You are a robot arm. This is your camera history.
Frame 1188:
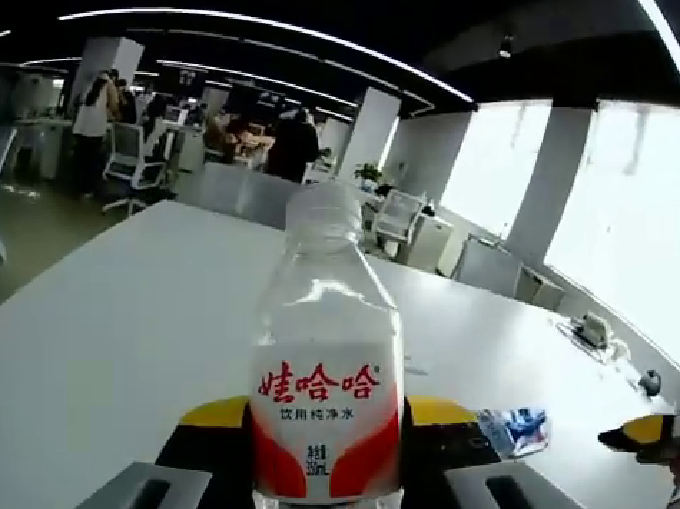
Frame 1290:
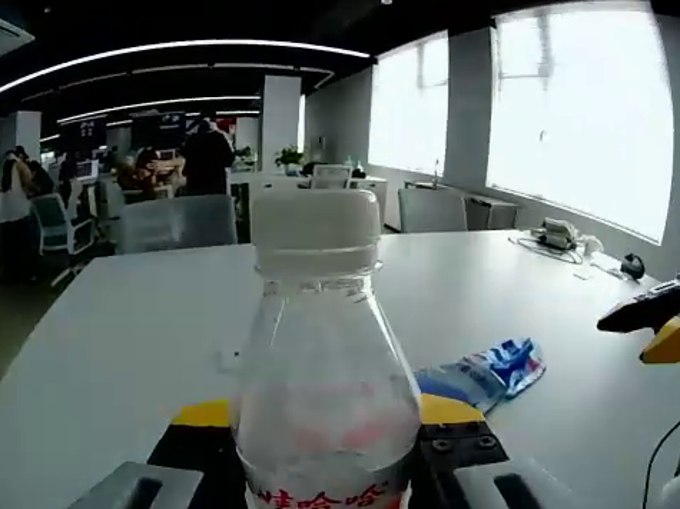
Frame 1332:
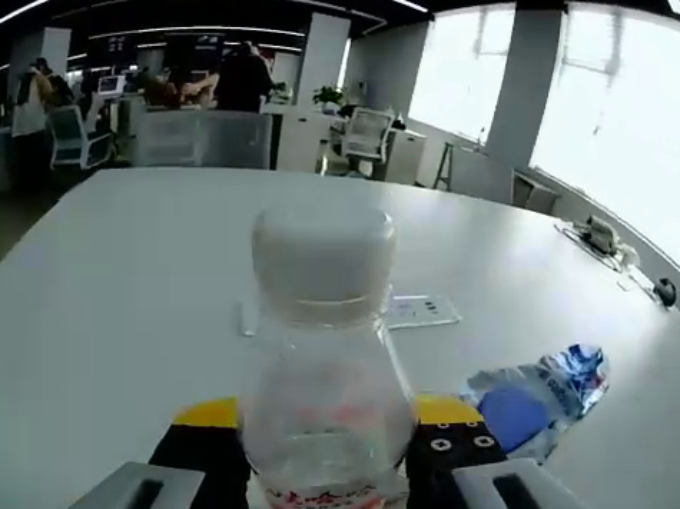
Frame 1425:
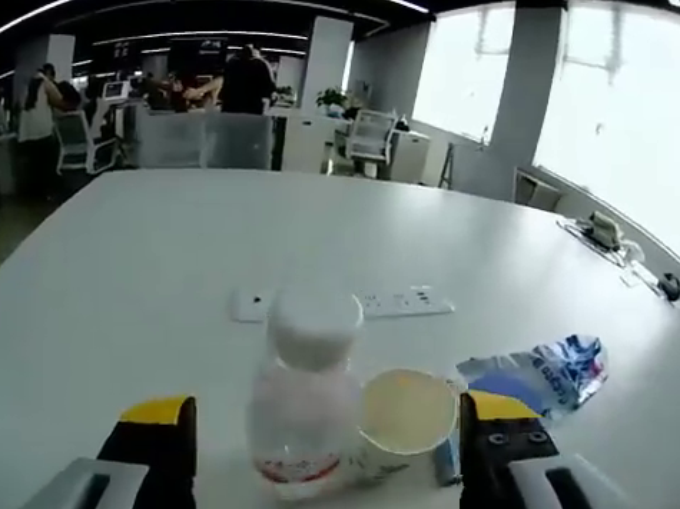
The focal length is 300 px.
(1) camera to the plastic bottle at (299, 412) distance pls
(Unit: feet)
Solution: 0.3 ft
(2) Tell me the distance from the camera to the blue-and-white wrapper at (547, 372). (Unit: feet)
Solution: 1.0 ft
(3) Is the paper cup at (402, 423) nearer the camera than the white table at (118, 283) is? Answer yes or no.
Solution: yes
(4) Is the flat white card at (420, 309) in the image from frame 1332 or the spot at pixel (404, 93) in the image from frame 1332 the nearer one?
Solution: the flat white card at (420, 309) in the image from frame 1332
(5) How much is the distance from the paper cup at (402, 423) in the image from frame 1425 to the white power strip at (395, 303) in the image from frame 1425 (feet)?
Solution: 0.8 ft
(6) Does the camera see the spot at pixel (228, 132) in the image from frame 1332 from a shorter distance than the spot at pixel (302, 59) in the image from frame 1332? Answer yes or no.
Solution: yes
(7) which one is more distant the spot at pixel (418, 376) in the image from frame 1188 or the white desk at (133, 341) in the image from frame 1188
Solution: the spot at pixel (418, 376) in the image from frame 1188
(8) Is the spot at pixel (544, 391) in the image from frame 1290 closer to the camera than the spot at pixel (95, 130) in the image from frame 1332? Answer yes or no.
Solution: yes
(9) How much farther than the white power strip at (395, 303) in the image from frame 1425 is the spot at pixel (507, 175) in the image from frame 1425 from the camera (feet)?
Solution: 3.2 ft
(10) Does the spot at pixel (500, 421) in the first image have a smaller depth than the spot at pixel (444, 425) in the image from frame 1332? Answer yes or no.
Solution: no
